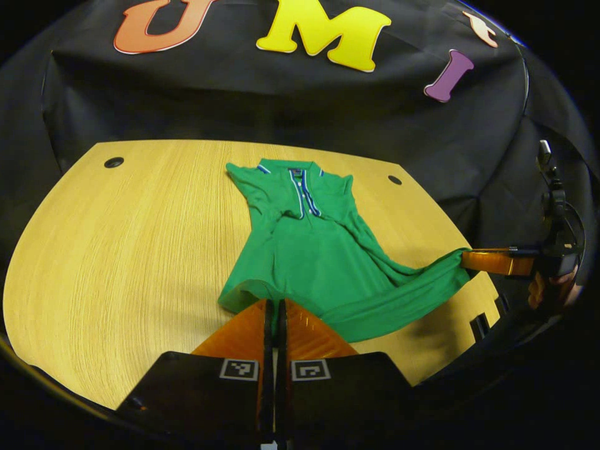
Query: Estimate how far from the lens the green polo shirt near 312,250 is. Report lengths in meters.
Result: 0.256
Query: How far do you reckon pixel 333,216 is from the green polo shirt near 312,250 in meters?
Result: 0.080
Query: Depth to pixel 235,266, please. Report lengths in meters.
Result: 0.220
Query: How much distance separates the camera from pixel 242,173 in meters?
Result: 0.329
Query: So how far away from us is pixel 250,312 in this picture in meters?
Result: 0.111
